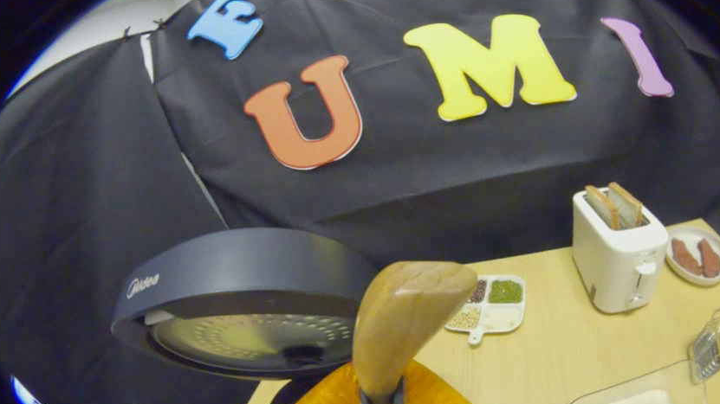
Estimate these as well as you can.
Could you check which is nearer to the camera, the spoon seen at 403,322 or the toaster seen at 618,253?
spoon

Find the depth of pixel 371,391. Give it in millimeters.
87

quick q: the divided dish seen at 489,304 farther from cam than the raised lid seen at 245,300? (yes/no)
Yes

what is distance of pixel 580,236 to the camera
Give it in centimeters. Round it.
44

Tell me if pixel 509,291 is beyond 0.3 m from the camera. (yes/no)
Yes

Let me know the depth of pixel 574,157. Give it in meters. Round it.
0.55

